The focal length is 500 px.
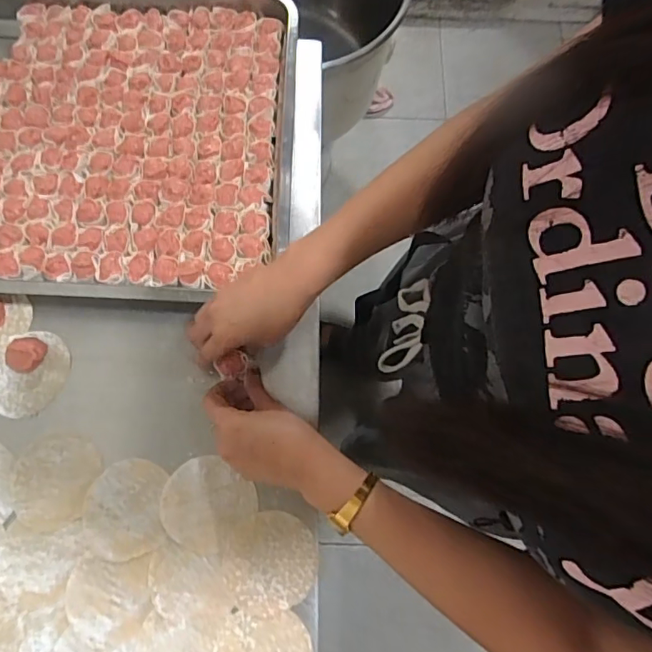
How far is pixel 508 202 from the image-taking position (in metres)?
0.234

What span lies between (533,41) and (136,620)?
5.956 feet

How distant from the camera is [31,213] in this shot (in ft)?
1.618

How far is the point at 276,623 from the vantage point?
1.513 ft

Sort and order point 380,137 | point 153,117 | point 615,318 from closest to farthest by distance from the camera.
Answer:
point 615,318, point 153,117, point 380,137

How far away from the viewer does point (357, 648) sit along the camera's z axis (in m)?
1.210

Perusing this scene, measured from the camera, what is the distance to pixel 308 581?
472mm

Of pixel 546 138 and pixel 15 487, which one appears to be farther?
pixel 15 487

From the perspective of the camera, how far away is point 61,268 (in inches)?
19.05

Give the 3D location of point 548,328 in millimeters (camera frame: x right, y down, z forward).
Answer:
(89, 0, 216)

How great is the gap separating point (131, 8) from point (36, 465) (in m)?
0.531

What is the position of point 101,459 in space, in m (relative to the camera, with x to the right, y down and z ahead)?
(-0.218, 0.125, 0.475)

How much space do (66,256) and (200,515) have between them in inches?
11.29

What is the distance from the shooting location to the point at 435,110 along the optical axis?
153.8 cm

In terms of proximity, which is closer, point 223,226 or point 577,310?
point 577,310

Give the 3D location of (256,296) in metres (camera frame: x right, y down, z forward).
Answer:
(-0.062, -0.027, 0.424)

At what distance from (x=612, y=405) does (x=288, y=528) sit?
357 millimetres

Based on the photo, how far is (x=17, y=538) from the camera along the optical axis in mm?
451

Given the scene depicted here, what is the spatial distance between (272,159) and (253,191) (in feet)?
0.147

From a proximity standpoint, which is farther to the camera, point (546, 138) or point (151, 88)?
point (151, 88)

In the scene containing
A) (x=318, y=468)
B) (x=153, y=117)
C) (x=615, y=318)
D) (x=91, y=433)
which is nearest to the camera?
(x=615, y=318)

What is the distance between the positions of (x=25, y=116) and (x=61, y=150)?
0.063 m

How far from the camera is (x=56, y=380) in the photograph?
487 millimetres
